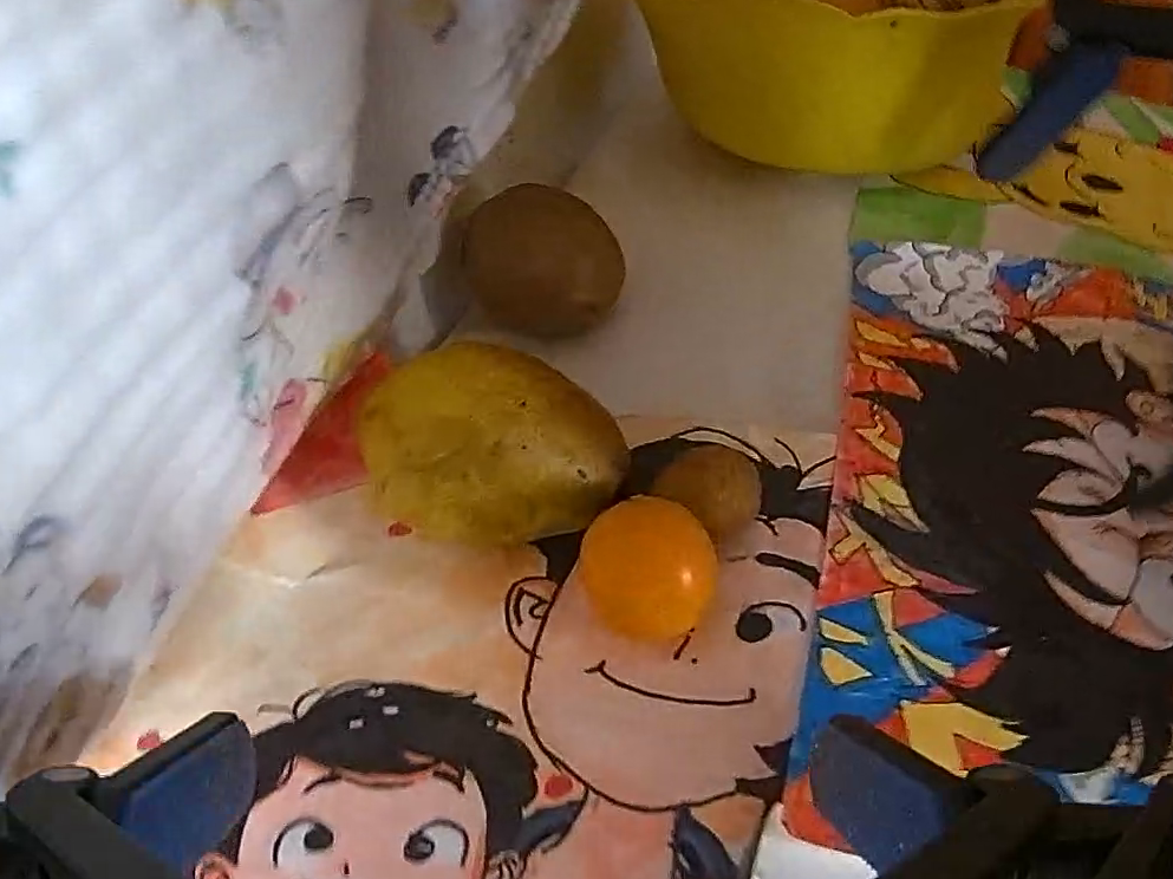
Any idea how wide the brown kiwi near <540, 252> is (mm)? Leave out the unit.
53

What distance is the small round orange fruit near <645, 566> from the camera at (mm)? Leave out the unit.
199

narrower than 40 millimetres, the mottled yellow-green fruit near <481, 443>? Yes or no?
No

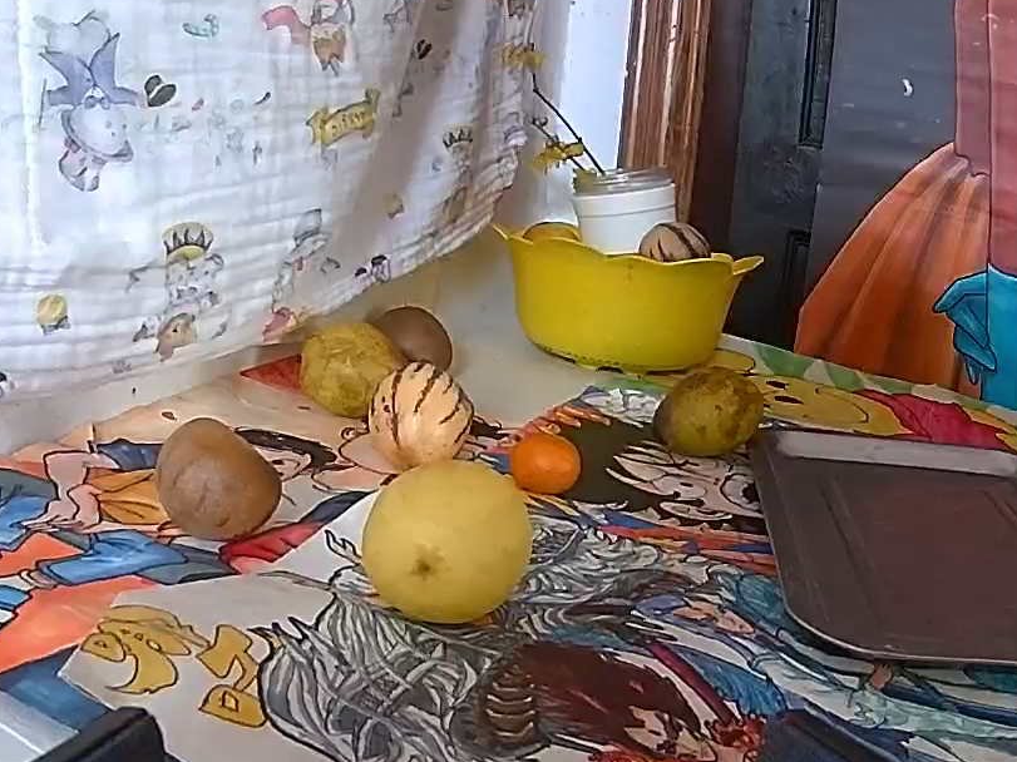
Any idea how wide the white jar near <616, 207> is (mm)? Leave out the unit.
76

What distance is the brown kiwi near <218, 489> from the camera at (mm)? Leave out the unit.
338

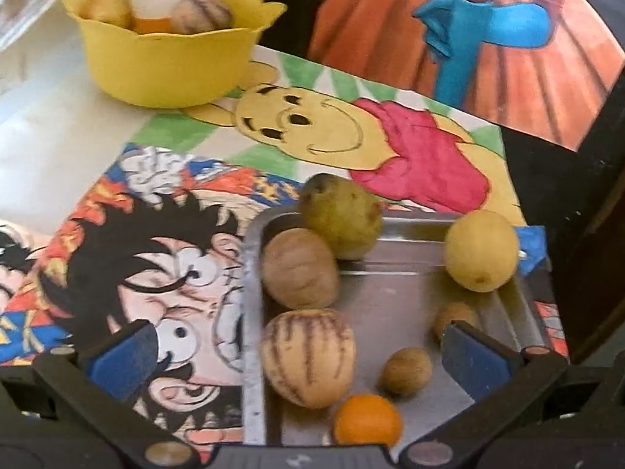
What distance is the striped fruit near <307, 350> from the camera at (mm)? Leave out the unit.
202

